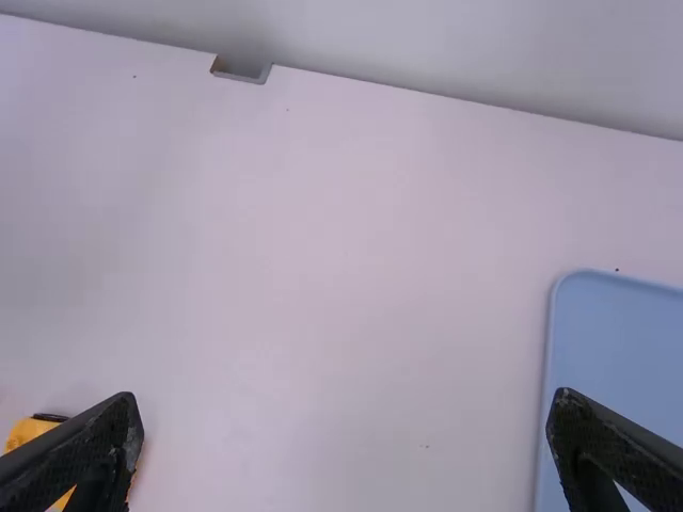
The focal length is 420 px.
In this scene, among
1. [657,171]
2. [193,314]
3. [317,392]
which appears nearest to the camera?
[317,392]

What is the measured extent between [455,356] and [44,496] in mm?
320

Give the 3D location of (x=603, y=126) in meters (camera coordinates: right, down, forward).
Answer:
(0.291, -0.150, 0.462)

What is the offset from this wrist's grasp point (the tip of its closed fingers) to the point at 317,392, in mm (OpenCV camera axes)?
(-21, 71, 244)

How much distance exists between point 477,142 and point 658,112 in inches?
7.59

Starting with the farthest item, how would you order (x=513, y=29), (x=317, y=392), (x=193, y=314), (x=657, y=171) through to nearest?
(x=657, y=171)
(x=513, y=29)
(x=193, y=314)
(x=317, y=392)

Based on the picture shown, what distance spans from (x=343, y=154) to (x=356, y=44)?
0.13 meters

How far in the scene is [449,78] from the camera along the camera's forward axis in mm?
455

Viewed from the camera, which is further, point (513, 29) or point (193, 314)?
point (513, 29)

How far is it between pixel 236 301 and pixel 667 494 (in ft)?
1.10

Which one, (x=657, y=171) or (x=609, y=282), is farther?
(x=657, y=171)

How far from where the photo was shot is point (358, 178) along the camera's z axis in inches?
16.24

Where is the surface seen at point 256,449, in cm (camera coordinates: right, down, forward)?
(-6.7, 14.6, 32.3)

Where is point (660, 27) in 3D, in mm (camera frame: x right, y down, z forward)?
(272, -201, 357)

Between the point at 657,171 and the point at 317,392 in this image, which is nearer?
the point at 317,392

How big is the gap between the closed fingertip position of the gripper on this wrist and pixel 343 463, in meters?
0.26

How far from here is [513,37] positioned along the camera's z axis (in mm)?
395

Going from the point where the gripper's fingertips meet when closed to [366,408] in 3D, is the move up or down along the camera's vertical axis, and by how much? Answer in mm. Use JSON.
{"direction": "down", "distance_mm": 83}

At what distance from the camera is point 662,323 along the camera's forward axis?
0.36 m

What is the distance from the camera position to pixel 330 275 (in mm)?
376

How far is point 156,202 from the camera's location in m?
0.40

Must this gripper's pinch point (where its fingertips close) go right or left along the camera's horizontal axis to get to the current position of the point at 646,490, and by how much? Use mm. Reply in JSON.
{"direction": "right", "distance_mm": 47}

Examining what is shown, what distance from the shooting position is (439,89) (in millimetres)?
471

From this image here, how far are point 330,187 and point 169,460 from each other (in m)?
0.27

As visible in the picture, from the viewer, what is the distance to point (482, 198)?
0.41m

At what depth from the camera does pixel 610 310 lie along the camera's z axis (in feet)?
1.19

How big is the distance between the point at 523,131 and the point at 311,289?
278 mm
